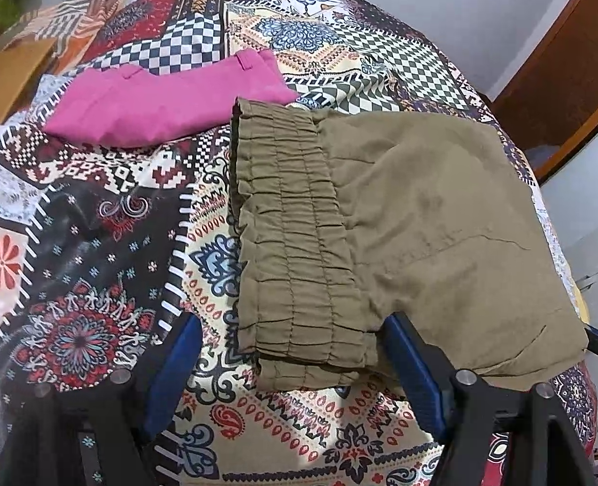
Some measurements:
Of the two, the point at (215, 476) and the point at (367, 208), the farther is the point at (367, 208).
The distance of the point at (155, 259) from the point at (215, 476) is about 4.9 in.
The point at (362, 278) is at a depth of 5.1 in.
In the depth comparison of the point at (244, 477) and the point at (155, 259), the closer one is the point at (244, 477).
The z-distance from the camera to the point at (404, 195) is 6.3 in.
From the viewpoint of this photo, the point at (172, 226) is 6.7 in away.
